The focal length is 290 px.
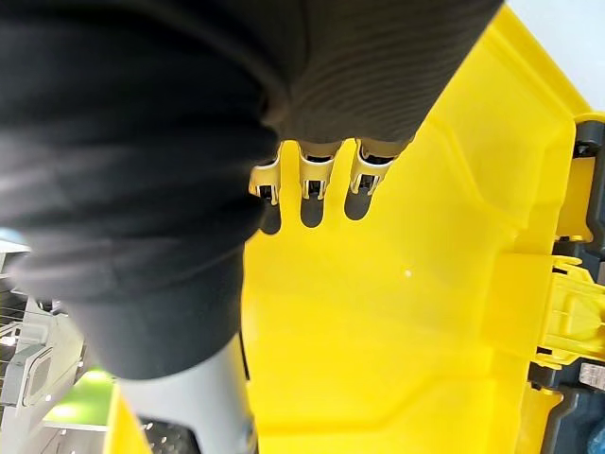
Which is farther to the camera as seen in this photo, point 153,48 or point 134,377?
point 134,377

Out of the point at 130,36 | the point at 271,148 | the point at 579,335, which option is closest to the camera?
the point at 130,36

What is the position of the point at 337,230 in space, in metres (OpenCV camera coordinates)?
(0.029, -0.005, 0.195)

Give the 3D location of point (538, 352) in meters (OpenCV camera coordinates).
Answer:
(0.205, 0.096, 0.240)

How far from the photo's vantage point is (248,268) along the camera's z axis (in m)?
0.18

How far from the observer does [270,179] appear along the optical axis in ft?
0.46

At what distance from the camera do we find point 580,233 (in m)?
0.25

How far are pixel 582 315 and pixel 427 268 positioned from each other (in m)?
0.14

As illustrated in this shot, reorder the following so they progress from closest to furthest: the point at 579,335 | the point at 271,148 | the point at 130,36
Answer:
1. the point at 130,36
2. the point at 271,148
3. the point at 579,335

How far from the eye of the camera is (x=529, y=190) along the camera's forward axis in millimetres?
264

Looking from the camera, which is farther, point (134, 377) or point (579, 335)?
point (579, 335)

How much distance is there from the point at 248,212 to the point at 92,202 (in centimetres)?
2.7

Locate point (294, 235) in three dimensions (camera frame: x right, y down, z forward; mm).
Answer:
(0, -2, 182)

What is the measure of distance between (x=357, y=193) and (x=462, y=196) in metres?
0.14

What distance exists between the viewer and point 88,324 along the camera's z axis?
55 mm

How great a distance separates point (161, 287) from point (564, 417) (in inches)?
13.77

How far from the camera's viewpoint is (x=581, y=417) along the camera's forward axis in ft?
0.81

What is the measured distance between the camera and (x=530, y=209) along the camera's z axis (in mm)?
265

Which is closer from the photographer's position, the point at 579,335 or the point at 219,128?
the point at 219,128

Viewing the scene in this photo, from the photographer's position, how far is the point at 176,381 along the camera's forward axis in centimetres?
6.3

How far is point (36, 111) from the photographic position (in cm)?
3.7

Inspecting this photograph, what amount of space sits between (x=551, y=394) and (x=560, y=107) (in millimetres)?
257

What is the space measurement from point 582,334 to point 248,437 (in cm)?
30.2
